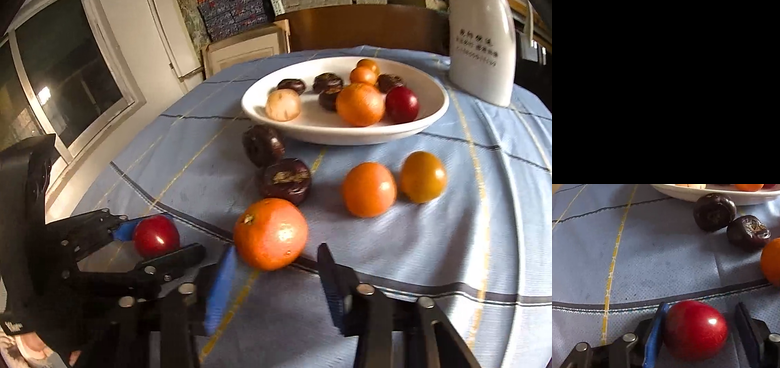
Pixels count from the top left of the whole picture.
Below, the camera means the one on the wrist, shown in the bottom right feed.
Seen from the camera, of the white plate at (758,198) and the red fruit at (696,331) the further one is the white plate.
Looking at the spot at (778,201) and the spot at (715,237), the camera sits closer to the spot at (715,237).
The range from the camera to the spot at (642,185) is 275mm.
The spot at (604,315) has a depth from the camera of 140mm.
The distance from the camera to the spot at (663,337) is 99mm.
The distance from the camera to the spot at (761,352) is 64mm.
